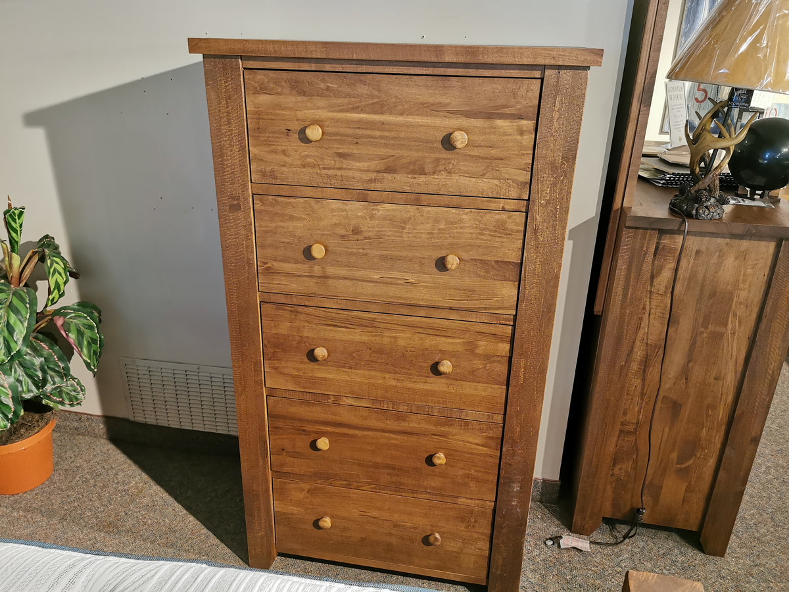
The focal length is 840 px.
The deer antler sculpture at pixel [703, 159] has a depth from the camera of 240 centimetres.
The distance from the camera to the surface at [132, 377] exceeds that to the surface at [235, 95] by 98 centimetres.
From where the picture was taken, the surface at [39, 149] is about 278 centimetres away.
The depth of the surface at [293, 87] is 204 centimetres.
